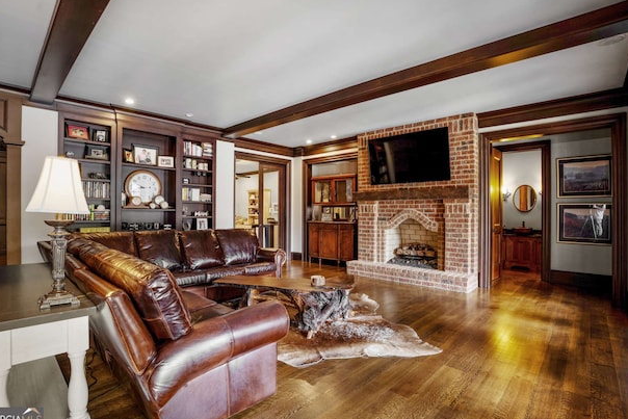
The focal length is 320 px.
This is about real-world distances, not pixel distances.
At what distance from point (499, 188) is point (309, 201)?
3.91m

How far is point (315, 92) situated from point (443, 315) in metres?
3.09

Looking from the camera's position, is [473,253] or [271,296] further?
[473,253]

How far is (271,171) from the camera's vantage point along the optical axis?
7.82 meters

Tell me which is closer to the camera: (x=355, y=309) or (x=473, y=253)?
(x=355, y=309)

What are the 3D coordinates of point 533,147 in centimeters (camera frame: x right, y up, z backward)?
(380, 108, -561)

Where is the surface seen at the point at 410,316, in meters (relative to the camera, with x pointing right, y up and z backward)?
(1.08, -1.20, -3.63)

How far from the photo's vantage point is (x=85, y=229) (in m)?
4.50

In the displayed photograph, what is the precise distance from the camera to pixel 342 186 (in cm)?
724

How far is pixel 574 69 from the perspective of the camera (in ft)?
11.3

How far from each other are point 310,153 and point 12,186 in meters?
5.20

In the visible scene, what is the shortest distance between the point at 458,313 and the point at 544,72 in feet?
9.29

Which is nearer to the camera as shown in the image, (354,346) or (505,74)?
(354,346)

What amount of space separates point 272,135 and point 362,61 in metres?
3.49

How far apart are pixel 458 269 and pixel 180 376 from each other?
4.55 m

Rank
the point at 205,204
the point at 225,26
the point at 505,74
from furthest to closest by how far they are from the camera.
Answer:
the point at 205,204
the point at 505,74
the point at 225,26

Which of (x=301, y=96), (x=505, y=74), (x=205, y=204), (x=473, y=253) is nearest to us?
(x=505, y=74)

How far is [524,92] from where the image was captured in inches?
161

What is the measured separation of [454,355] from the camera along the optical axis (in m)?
2.67

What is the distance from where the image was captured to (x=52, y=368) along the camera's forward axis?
7.40ft

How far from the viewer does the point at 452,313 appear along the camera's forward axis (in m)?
3.78

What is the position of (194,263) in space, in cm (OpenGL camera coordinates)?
(-155, -70, -415)

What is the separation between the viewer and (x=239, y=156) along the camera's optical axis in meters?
6.71
